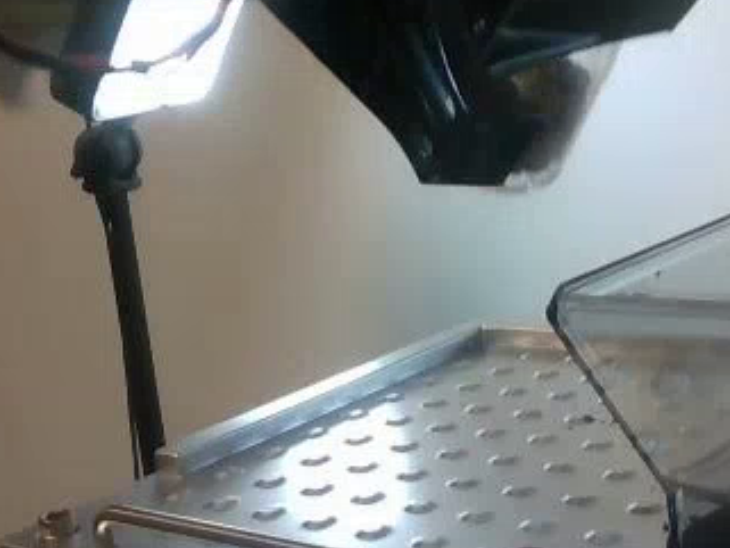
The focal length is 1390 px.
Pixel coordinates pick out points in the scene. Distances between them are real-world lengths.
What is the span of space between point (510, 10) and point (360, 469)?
5.42 inches

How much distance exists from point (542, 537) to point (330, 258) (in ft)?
3.398

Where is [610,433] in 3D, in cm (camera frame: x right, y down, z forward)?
(6.7, 4.3, 37.3)

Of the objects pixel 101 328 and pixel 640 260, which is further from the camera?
pixel 101 328

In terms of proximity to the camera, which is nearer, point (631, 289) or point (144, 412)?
point (631, 289)

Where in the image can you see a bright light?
(171, 30)

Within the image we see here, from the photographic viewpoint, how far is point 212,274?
1.453 metres

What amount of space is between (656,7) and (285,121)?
1048 millimetres

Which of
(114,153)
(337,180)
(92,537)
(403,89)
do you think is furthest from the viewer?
(337,180)

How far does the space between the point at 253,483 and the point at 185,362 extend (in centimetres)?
116.2

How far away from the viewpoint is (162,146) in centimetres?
148.8

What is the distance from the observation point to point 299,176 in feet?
4.433

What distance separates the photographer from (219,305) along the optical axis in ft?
4.780

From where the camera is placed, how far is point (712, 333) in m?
0.262

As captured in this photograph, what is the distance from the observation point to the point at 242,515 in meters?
0.341

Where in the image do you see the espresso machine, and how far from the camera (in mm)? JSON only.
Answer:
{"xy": [410, 451], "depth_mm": 380}

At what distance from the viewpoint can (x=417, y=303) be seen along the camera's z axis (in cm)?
127.2

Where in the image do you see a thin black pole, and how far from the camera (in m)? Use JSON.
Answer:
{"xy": [126, 292], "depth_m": 1.110}

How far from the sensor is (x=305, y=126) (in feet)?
4.399

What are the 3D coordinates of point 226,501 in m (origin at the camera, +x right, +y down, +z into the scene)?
(-0.035, 0.058, 0.353)
